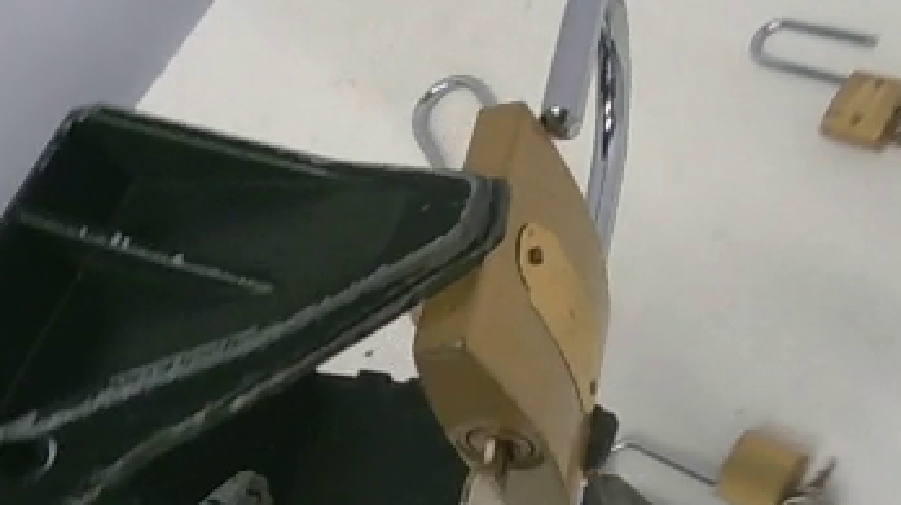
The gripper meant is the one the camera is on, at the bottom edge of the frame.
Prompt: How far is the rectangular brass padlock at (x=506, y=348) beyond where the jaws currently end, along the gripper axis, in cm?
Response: 2.2 centimeters

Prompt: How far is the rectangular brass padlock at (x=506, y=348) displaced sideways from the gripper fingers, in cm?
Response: Right by 1.2 centimeters

